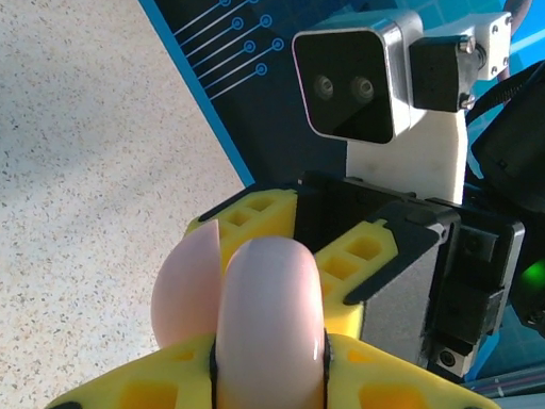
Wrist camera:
[request] Is the gap between the camera and the surface at <61, 316> smaller than 55 cm?
1: No 2: Yes
[reply] 2
[request] depth of the surface at <162, 119>
1: 22.5 cm 2: 49.1 cm
[reply] 2
[request] Estimate depth: the surface at <455, 404>.
1: 6.6 cm 2: 9.5 cm
[reply] 1
[request] Range to the surface at <329, 251>?
1: 12.5 cm 2: 31.7 cm 3: 19.9 cm
[reply] 1
[request] Estimate the distance from the camera to the surface at <383, 169>.
1: 7.0 cm 2: 17.2 cm 3: 4.4 cm 4: 11.0 cm
[reply] 2
[request] Of the surface at <153, 404> and the surface at <117, 123>, is the latter farther from the camera?
1: Yes 2: No
[reply] 1
[request] Measure the surface at <153, 404> to the surface at <383, 169>, straight line.
1: 13.1 cm 2: 6.4 cm 3: 4.5 cm 4: 9.2 cm
[reply] 1
